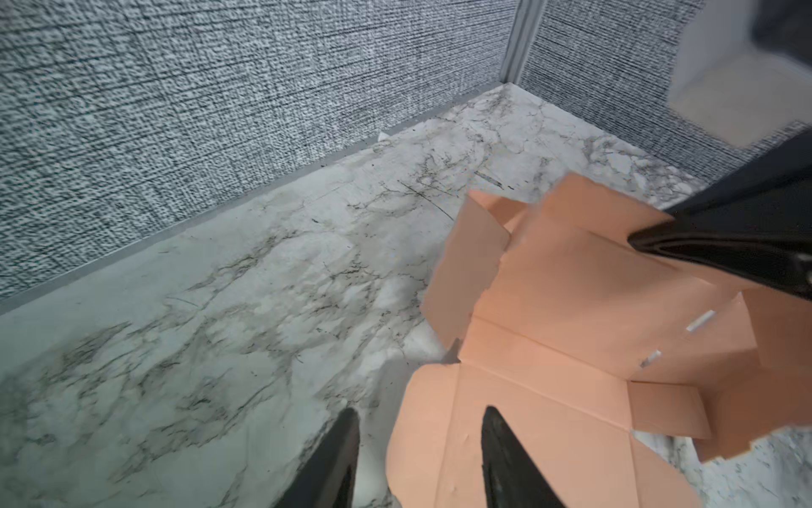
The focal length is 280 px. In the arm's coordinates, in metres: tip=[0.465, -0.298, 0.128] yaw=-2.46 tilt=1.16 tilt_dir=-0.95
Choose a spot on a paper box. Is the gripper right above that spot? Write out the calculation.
Paper box: at (610, 339)
Spot straight below the gripper: (394, 465)
Offset right in the picture ≈ 0.160 m
Offset up in the picture ≈ 0.072 m
Picture right, in the arm's axes = (cos(yaw), sin(yaw)) = (cos(-2.46), sin(-2.46)) = (-0.777, -0.630)
Picture up, in the arm's axes = (-sin(yaw), cos(yaw)) = (0.630, -0.777)
Move = offset right × picture right + offset up × picture up = 0.160 × (-0.777, -0.630) + 0.072 × (0.630, -0.777) = (-0.079, -0.157) m
New position = tip + move = (0.465, -0.298) + (-0.079, -0.157) = (0.386, -0.455) m
Length of the move = √((-0.079)² + (-0.157)²) = 0.176 m
Lined up (within 0.02 m)? 0.176 ≥ 0.02, so no
